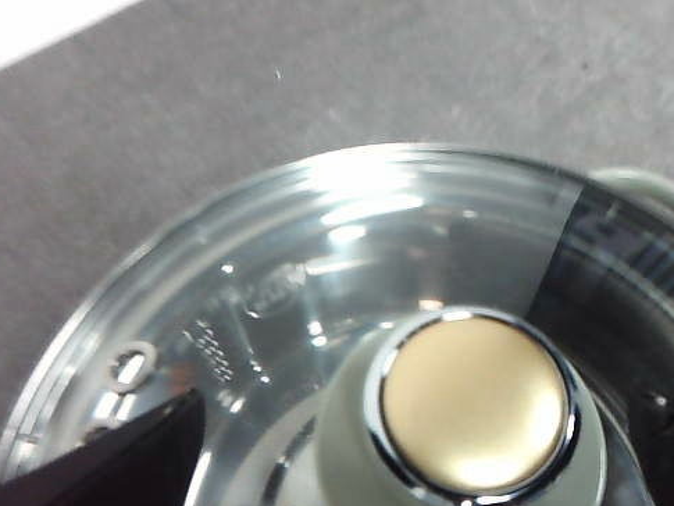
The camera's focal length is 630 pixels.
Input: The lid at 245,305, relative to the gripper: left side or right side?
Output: left
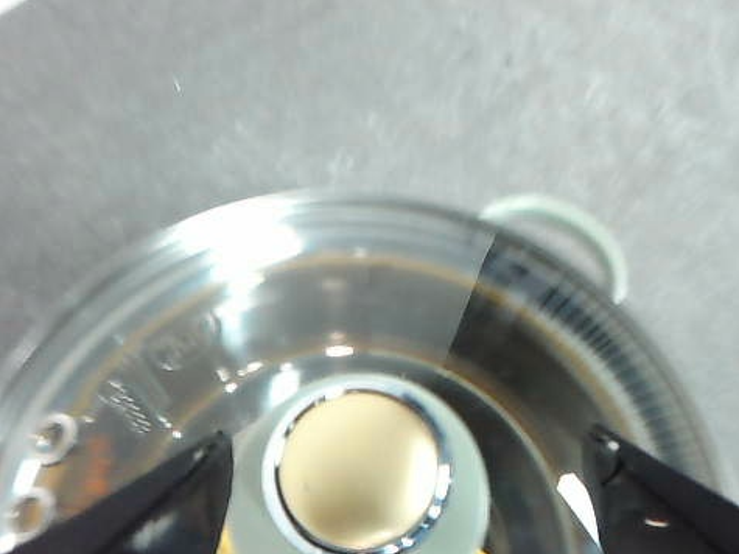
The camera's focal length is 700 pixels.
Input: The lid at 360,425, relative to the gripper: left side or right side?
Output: left
